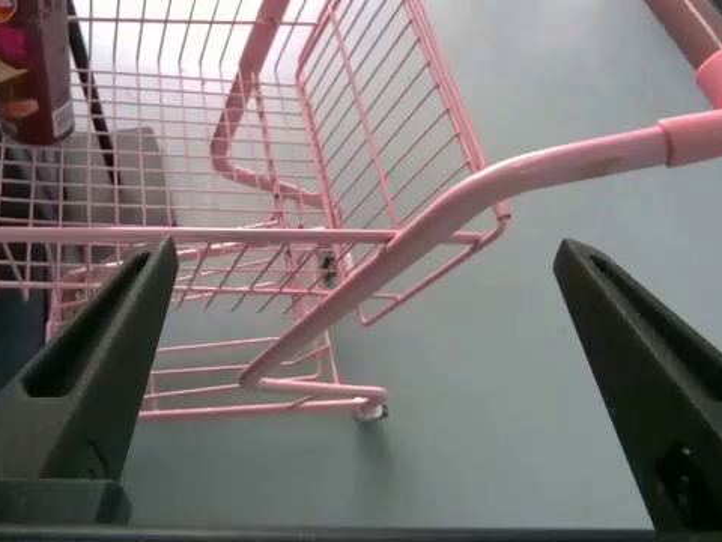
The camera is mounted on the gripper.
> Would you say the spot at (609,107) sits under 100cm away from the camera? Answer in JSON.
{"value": false}
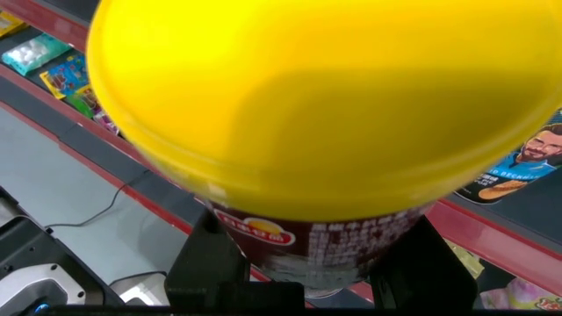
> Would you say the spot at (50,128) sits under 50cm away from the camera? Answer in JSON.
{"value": false}
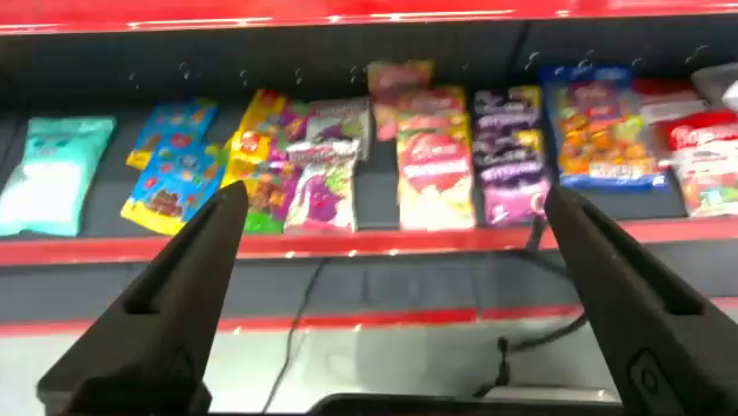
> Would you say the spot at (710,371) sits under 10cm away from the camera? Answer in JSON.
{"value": true}
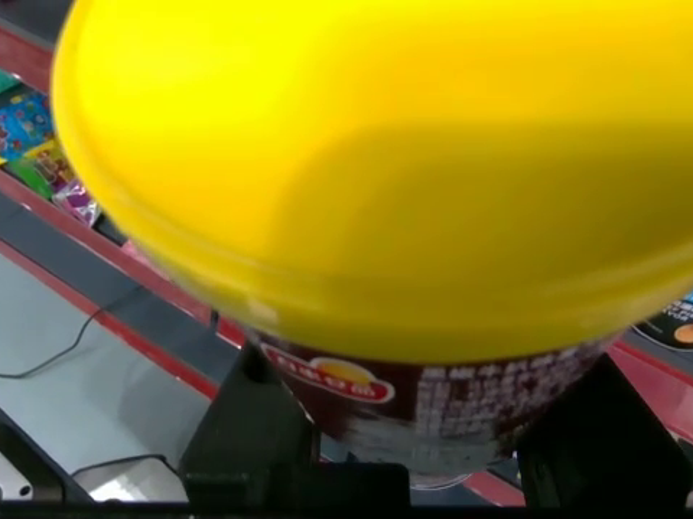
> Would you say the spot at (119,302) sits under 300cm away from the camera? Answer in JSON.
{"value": true}
